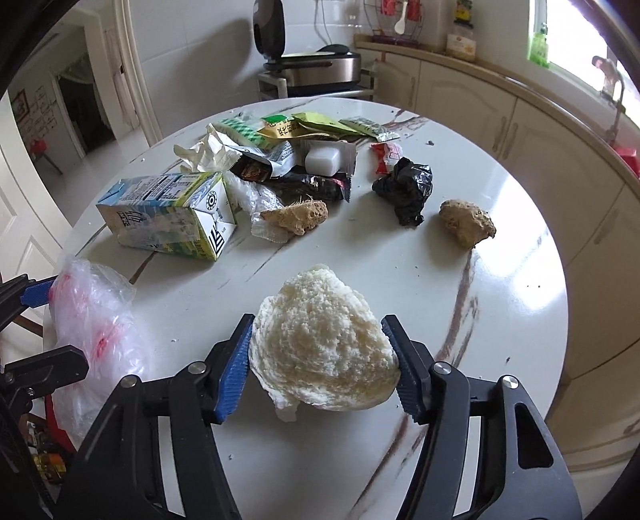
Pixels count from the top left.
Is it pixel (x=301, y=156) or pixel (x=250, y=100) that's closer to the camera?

Pixel (x=301, y=156).

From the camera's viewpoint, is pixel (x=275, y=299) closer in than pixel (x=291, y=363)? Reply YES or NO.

NO.

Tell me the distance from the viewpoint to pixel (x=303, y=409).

96 mm.

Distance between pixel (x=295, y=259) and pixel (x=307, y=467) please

117 mm.

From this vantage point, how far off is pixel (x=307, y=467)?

78 mm.

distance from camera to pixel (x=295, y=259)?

151 mm.

